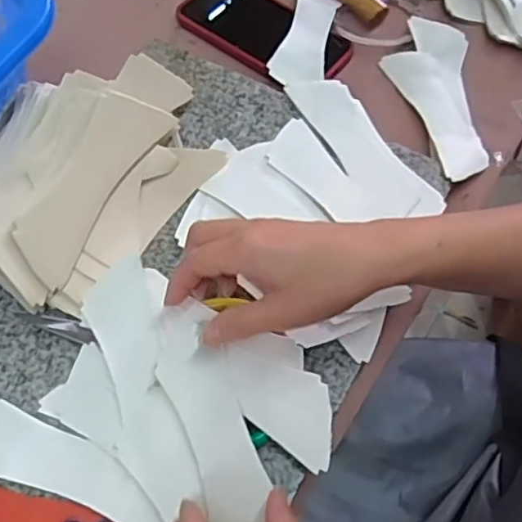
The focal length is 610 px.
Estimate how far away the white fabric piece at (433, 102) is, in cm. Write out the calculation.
Opposite edges: (408, 25), (488, 160)
True span ~ 14.2 cm
Span in the image = sqrt((488 - 408)**2 + (160 - 25)**2) = 157 px
Depth = focal length * true span / span in the image = 610 * 14.2 / 157 = 55.2 cm
